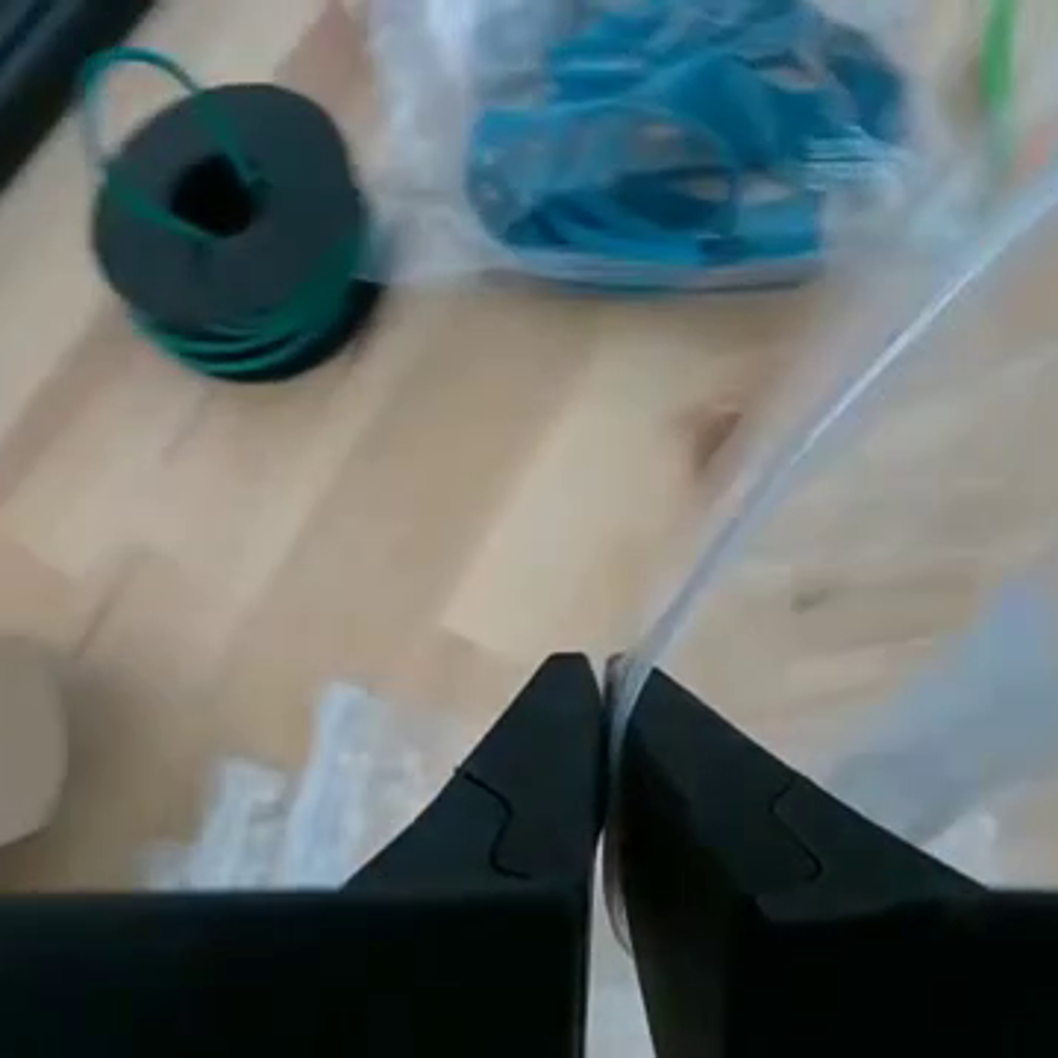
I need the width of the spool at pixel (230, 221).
Maybe 6.9 cm.
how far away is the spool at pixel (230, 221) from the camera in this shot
Roughly 24.1 cm from the viewpoint.
